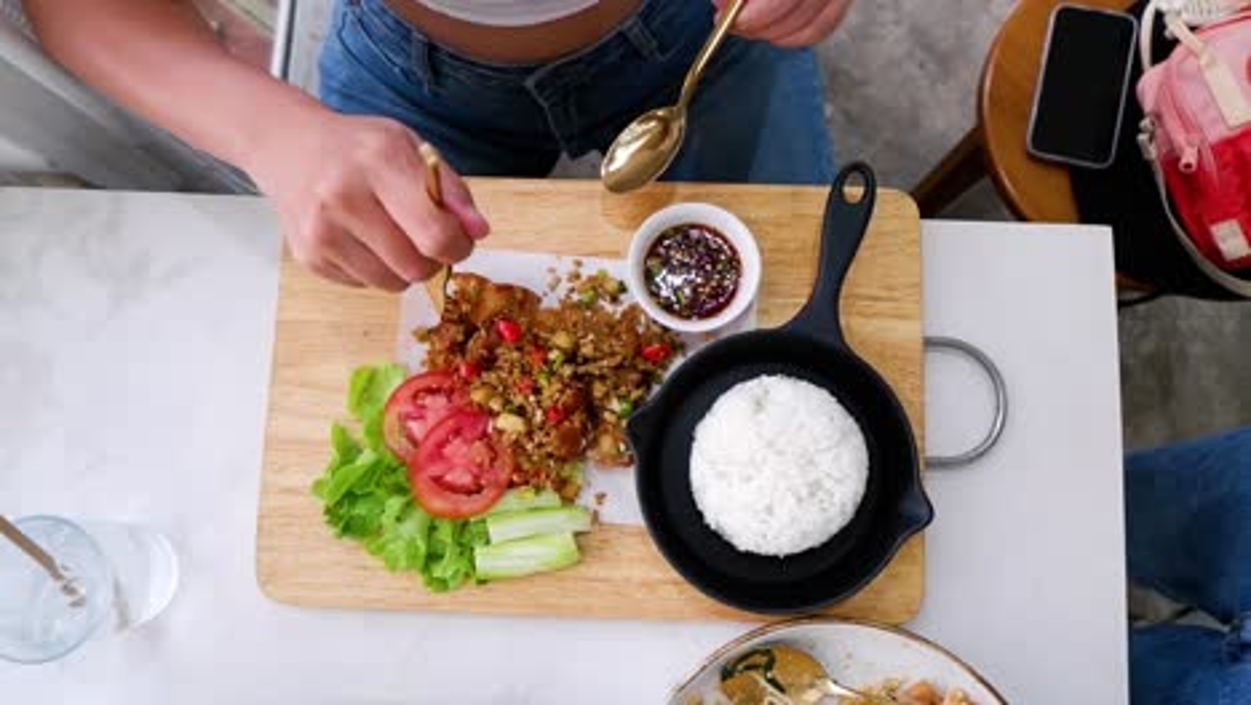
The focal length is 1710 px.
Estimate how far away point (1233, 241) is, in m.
1.12
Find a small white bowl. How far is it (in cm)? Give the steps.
Pixel: (717, 225)
Edges: (626, 257), (757, 271)
Span in pixels = √((757 − 626)² + (271 − 257)²) = 132 px
Actual span ≈ 7.6 cm
Distance from the camera = focal length × actual span ÷ span in pixels = 1710 × 7.6 ÷ 132 = 98.5 cm
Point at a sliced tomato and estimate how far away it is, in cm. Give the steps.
Pixel: (461, 468)
Edges: (437, 514), (485, 415)
Span in pixels = √((485 − 437)² + (514 − 415)²) = 110 px
Actual span ≈ 6.2 cm
Distance from the camera = focal length × actual span ÷ span in pixels = 1710 × 6.2 ÷ 110 = 96.4 cm
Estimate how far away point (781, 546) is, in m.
0.94
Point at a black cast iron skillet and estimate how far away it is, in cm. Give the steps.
Pixel: (827, 372)
Edges: (747, 607), (854, 164)
Span in pixels = √((854 − 747)² + (607 − 164)²) = 456 px
Actual span ≈ 25.7 cm
Distance from the camera = focal length × actual span ÷ span in pixels = 1710 × 25.7 ÷ 456 = 96.4 cm
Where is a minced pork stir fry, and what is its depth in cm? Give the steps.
Pixel: (551, 369)
Edges: (445, 313), (632, 412)
Span in pixels = √((632 − 445)² + (412 − 313)²) = 212 px
Actual span ≈ 12.2 cm
Distance from the camera = focal length × actual span ÷ span in pixels = 1710 × 12.2 ÷ 212 = 98.4 cm
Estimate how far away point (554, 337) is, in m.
0.98
